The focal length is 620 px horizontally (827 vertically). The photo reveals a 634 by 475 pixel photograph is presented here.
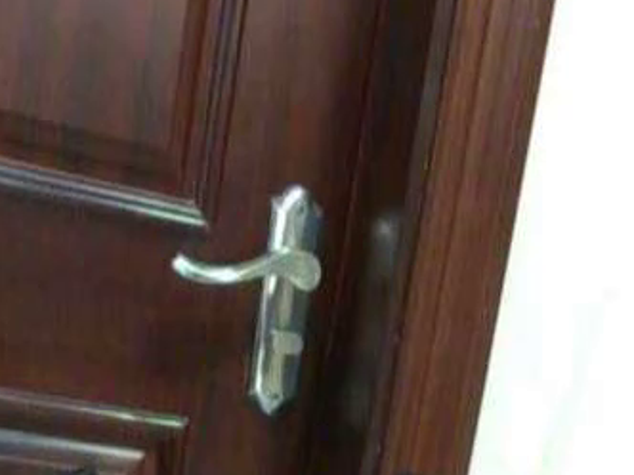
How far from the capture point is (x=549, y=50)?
49.7cm

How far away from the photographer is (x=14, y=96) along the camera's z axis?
0.455 meters

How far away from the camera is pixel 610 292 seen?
1.751 ft

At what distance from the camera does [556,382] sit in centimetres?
52.7

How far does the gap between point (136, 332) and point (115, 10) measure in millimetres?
193

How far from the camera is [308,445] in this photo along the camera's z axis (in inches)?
21.43

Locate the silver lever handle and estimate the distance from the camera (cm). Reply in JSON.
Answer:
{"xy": [268, 283], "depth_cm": 52.1}

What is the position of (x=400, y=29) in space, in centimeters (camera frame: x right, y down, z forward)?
(6.2, -12.1, 51.0)

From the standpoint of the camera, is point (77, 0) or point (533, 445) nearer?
point (77, 0)

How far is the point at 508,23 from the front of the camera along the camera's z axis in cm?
46.1

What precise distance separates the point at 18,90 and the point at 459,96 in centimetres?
32.6

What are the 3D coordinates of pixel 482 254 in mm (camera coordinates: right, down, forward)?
(114, 10, 468)

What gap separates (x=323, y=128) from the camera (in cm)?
53.6

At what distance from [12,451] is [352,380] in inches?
11.06

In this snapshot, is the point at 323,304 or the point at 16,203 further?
the point at 323,304

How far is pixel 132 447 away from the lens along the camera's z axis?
0.503m

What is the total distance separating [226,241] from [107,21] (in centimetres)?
16.2
